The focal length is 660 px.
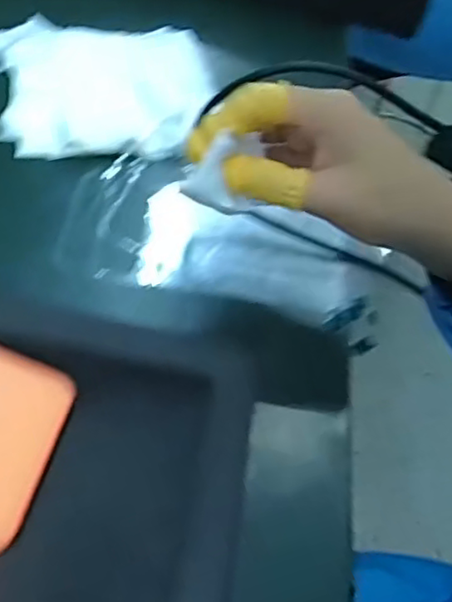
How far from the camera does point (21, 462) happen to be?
0.290m

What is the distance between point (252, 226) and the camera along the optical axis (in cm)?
39.4

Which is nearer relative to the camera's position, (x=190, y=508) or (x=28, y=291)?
(x=190, y=508)

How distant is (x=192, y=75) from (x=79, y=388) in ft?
0.773

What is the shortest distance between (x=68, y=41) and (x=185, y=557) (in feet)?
1.104

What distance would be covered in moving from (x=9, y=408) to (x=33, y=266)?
9.2cm

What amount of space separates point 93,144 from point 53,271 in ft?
0.302

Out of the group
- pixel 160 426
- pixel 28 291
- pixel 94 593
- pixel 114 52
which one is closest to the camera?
pixel 94 593

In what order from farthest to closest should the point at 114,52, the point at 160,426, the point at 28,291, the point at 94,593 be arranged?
the point at 114,52, the point at 28,291, the point at 160,426, the point at 94,593

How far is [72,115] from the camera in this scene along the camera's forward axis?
0.410 metres

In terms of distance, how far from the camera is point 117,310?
0.339 m

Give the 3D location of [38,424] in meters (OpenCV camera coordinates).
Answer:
(-0.083, 0.053, 0.298)

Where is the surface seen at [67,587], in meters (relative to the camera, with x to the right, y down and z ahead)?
(-0.060, 0.105, 0.262)

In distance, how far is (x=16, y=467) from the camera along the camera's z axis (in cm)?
28.8

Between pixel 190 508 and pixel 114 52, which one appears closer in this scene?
pixel 190 508

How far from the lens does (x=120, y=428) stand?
0.990 feet

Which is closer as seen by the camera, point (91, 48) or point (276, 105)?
point (276, 105)

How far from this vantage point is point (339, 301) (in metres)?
0.376

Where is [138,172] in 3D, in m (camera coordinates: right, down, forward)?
(-0.054, -0.080, 0.398)

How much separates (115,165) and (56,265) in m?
0.078

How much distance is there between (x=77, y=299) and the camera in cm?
34.7

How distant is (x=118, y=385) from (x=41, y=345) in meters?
0.045

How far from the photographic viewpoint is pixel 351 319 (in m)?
0.371
